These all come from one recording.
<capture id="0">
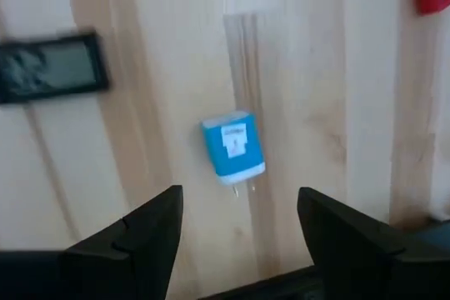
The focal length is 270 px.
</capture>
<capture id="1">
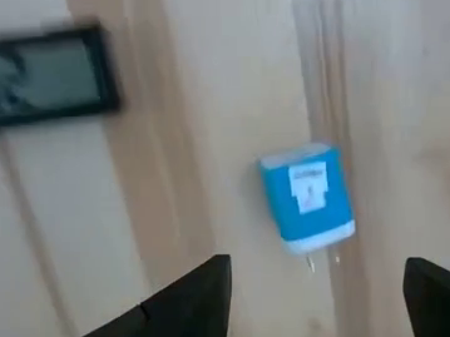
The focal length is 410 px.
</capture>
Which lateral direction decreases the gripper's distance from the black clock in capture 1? left
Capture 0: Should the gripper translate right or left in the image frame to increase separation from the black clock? right
